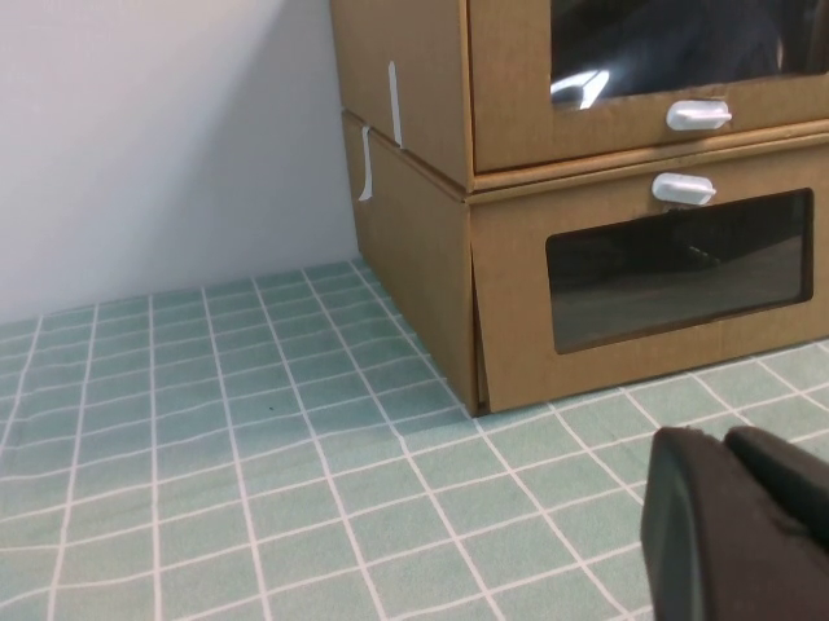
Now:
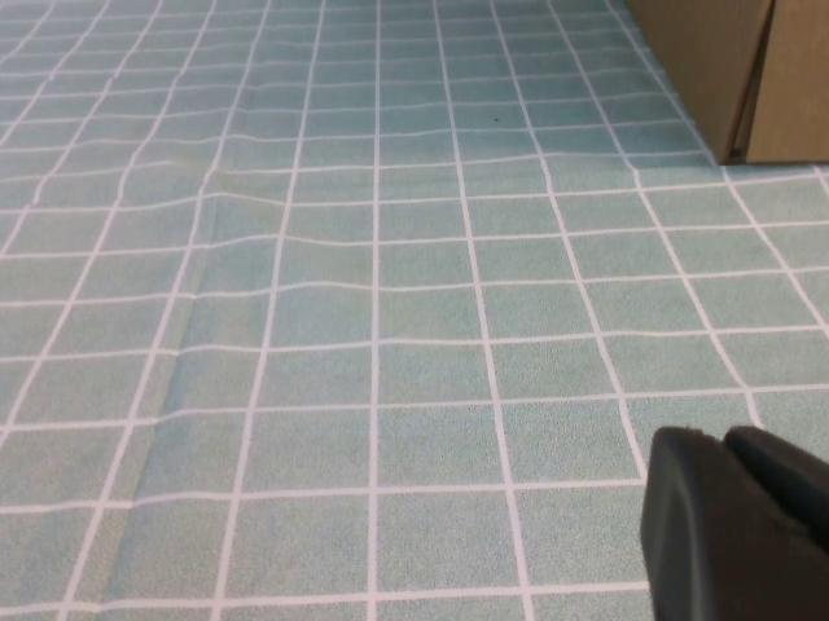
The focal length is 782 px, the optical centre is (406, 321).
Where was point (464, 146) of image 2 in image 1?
[242, 442]
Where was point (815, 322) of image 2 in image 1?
[573, 560]
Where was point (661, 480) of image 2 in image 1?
on the gripper
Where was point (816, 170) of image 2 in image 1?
[551, 407]
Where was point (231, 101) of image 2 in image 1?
[1, 439]
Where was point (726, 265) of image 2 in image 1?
[490, 519]
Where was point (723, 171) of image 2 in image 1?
[475, 423]
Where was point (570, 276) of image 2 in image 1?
[353, 562]
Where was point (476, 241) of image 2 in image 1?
[259, 544]
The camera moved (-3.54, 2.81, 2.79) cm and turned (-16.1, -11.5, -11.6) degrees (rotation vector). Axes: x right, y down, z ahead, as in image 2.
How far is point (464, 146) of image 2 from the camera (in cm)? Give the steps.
Same point in image 1: (242, 442)
Lens distortion: small
Corrected for the turn = (242, 442) rotated by (16.1, 11.5, 11.6) degrees = (403, 202)
Disparity in x = 403 - 464 = -61 px
Pixels from centre = 403 - 406 = -3 px
Depth = (focal length × move right - pixels from centre × move ahead) / disparity = (782 × (-3.54) - (-3) × 2.79) / (-61) = (-2768.28 - (-8.37)) / (-61) = -2759.91 / (-61) = 45.2 cm
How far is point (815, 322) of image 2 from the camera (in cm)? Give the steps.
Same point in image 1: (573, 560)
Lens distortion: small
Corrected for the turn = (573, 560) rotated by (16.1, 11.5, 11.6) degrees = (702, 385)
Disparity in x = 702 - 815 = -113 px
Pixels from centre = 702 - 406 = 296 px
Depth = (focal length × move right - pixels from centre × move ahead) / disparity = (782 × (-3.54) - 296 × 2.79) / (-113) = (-2768.28 - 825.84) / (-113) = -3594.12 / (-113) = 31.8 cm
